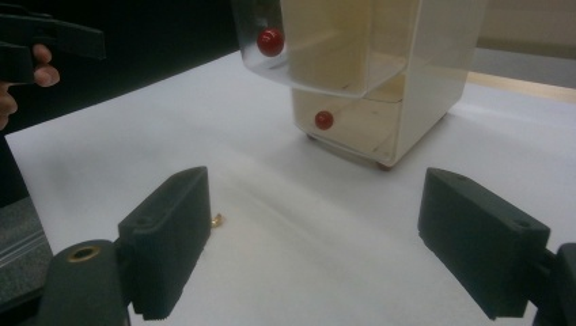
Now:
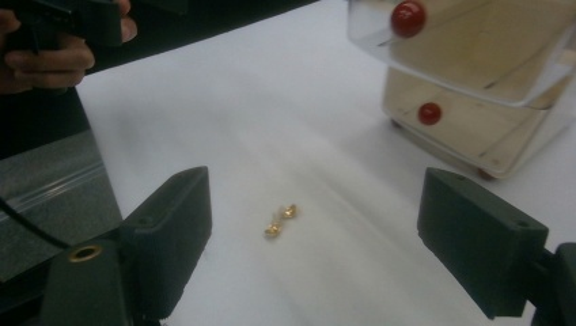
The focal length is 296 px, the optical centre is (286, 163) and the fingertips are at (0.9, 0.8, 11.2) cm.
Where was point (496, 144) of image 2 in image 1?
[386, 140]
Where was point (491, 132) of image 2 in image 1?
[381, 131]
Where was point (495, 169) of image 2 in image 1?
[384, 158]
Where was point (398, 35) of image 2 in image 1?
[266, 55]
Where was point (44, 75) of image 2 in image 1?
out of view
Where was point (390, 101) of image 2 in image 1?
[300, 117]
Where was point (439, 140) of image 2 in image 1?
[340, 142]
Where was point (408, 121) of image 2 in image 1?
[314, 131]
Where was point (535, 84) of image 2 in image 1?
[364, 78]
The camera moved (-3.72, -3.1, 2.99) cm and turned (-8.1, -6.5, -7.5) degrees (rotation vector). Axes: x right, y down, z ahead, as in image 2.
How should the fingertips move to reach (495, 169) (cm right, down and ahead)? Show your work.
Match in image 1: (384, 158)
Lens distortion: small
Corrected for the turn = (384, 158) rotated by (8.1, 6.5, 7.5) degrees = (427, 131)
Shift in x = 427 - 495 = -68 px
Pixels from centre = 427 - 286 = 141 px
Depth = (focal length * move right - pixels from centre * move ahead) / shift = (296 * (-3.72) - 141 * 2.99) / (-68) = (-1101.12 - 421.59) / (-68) = -1522.71 / (-68) = 22.4 cm
Right of the camera ≈ 16.0 cm
Down from the camera ≈ 0.4 cm
Offset = (right, down, depth) - fingertips = (16.0, 0.4, 22.4) - (0.9, 0.8, 11.2) = (15.1, -0.4, 11.2) cm
Is that point where the fingertips would close? no
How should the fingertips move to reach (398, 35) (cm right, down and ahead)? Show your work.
Match in image 1: (266, 55)
Lens distortion: small
Corrected for the turn = (266, 55) rotated by (8.1, 6.5, 7.5) degrees = (317, 5)
Shift in x = 317 - 398 = -81 px
Pixels from centre = 317 - 286 = 31 px
Depth = (focal length * move right - pixels from centre * move ahead) / shift = (296 * (-3.72) - 31 * 2.99) / (-81) = (-1101.12 - 92.69) / (-81) = -1193.81 / (-81) = 14.7 cm
Right of the camera = (x - centre x) * depth / focal length = (398 - 286) * 14.7 / 296 = 5.6 cm
Down from the camera = (y - centre y) * depth / focal length = (35 - 163) * 14.7 / 296 = -6.4 cm
Offset = (right, down, depth) - fingertips = (5.6, -6.4, 14.7) - (0.9, 0.8, 11.2) = (4.7, -7.2, 3.5) cm
Is that point where the fingertips would close? no
